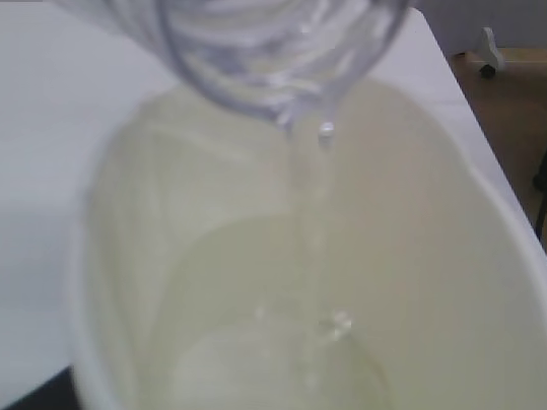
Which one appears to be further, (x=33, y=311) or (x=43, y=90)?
(x=43, y=90)

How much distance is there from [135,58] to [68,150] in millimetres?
130

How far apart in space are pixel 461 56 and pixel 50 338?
72.95 inches

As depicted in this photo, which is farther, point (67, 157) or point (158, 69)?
point (158, 69)

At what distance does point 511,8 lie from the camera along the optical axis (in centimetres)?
168.7

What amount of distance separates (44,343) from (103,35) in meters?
0.32

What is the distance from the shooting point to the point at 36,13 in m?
0.48

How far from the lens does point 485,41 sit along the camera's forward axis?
5.651 feet

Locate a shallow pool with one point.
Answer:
(280, 373)

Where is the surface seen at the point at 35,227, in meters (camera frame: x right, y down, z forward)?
(-0.128, 0.012, 0.269)

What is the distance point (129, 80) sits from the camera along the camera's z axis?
0.39 m

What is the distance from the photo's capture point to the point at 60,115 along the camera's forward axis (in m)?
0.35

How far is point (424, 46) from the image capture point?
16.94 inches

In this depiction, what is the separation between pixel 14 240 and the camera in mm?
262

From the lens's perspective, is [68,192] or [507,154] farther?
[507,154]

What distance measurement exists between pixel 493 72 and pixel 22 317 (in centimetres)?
182.2

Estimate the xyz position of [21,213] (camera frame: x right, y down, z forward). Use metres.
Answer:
(-0.139, 0.005, 0.277)

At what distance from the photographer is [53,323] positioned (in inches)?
8.86
